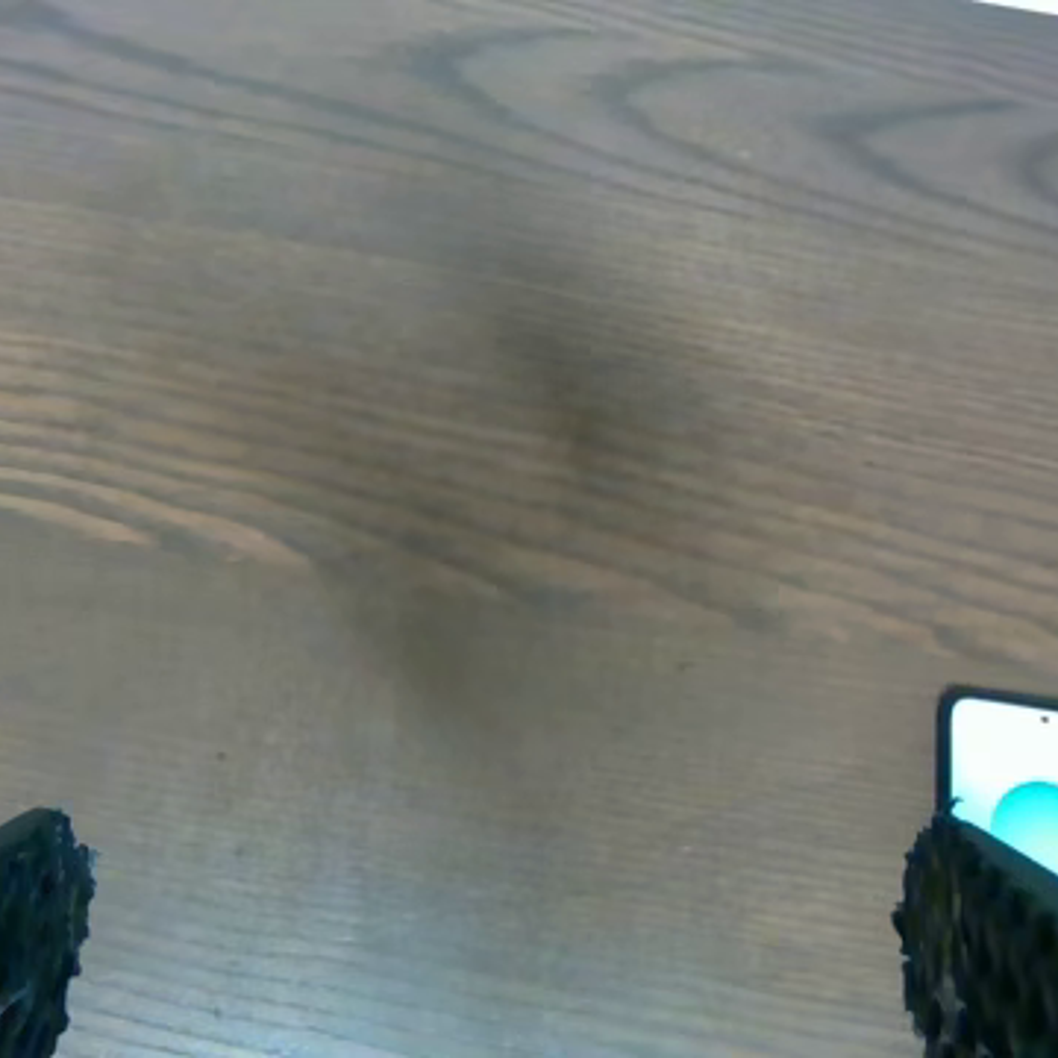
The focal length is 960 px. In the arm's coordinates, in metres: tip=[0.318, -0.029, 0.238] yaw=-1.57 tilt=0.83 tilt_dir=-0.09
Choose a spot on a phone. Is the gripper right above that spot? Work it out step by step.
Phone: at (1041, 762)
Going straight down, the gripper lands at: (427, 888)
Error right in the picture ≈ 0.224 m
Error up in the picture ≈ 0.044 m
Picture right, in the arm's axes = (cos(yaw), sin(yaw)) = (cos(-1.57), sin(-1.57)) = (0.001, -1.000)
Picture up, in the arm's axes = (-sin(yaw), cos(yaw)) = (1.000, 0.001)
Move = error right × picture right + error up × picture up = 0.224 × (0.001, -1.000) + 0.044 × (1.000, 0.001) = (0.044, -0.224) m
Goal = tip + move = (0.318, -0.029) + (0.044, -0.224) = (0.362, -0.253) m
Distance to move = √(0.044² + (-0.224)²) = 0.228 m
Lined up (within 0.02 m)? 0.228 ≥ 0.02, so no
